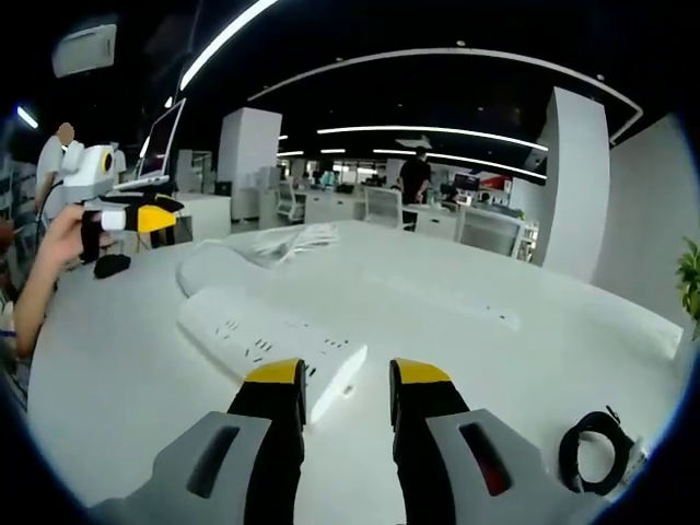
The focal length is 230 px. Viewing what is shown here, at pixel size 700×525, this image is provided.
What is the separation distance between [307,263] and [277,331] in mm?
280

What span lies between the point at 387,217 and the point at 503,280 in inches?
73.96

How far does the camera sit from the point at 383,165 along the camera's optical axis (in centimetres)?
463.9

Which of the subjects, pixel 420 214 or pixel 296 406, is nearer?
pixel 296 406

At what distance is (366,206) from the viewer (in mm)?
2458

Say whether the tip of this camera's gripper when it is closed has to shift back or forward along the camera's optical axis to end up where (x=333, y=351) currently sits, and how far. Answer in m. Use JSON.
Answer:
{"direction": "forward", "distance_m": 0.060}

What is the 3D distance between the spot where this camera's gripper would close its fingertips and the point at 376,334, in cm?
15.3

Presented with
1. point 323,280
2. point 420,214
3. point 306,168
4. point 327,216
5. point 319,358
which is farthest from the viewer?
point 306,168

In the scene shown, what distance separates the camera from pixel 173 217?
0.683 ft

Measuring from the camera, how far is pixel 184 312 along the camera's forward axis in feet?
0.72

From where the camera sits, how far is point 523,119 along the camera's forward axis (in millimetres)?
2346

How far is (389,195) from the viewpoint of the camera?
2.19 m

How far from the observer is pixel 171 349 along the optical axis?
17.9 cm

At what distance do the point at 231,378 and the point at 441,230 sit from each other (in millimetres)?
2262

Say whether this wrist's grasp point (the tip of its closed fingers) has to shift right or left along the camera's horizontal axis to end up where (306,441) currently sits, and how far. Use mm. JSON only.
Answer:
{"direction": "left", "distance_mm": 41}

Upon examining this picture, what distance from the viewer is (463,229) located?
4.460ft

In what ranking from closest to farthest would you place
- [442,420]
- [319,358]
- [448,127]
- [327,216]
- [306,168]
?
[442,420], [319,358], [327,216], [448,127], [306,168]

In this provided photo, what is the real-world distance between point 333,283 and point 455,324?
211 mm

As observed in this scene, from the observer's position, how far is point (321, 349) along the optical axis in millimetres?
187

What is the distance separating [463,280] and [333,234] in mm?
356

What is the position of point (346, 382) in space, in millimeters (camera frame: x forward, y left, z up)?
(184, 1, -106)

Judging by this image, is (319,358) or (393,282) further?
(393,282)

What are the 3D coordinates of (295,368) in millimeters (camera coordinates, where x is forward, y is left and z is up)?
(92, 23, -47)

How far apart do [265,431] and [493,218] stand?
4.933ft

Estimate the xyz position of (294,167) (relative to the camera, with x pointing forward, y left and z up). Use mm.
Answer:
(4941, 1221, 2160)

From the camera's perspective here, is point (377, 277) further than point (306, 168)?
No

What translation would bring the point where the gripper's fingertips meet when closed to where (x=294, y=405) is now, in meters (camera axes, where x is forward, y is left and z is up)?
(-0.059, 0.030, 0.005)
